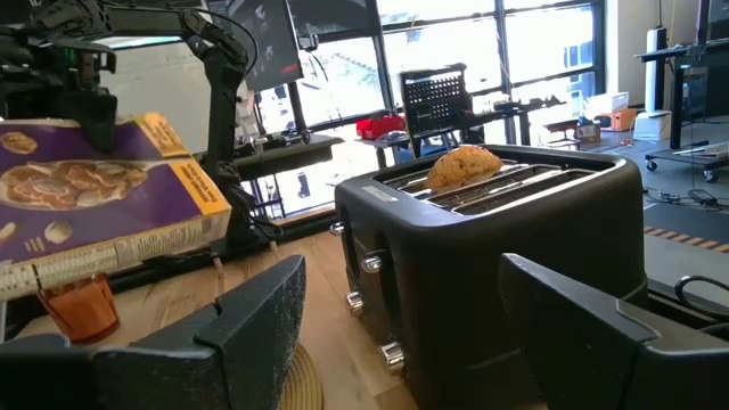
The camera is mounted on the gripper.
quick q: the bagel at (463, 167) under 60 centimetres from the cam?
yes
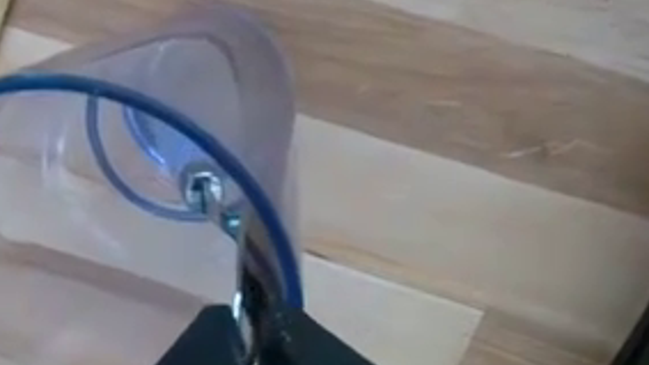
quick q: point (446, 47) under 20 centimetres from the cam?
no
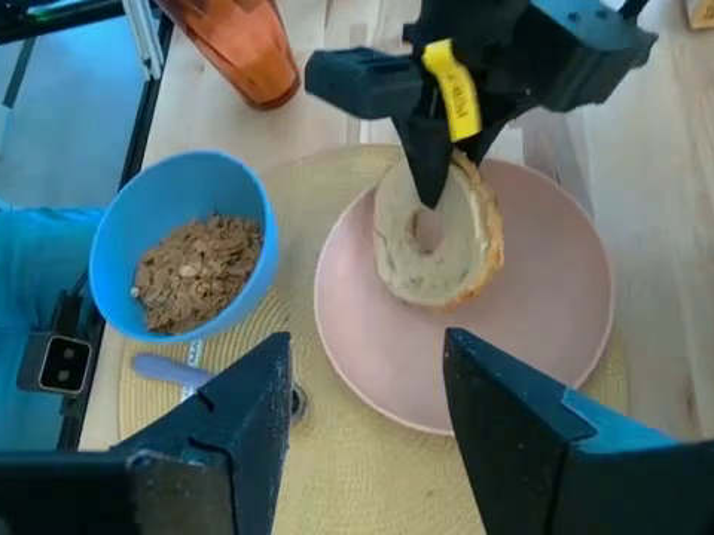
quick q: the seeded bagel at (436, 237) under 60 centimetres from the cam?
yes
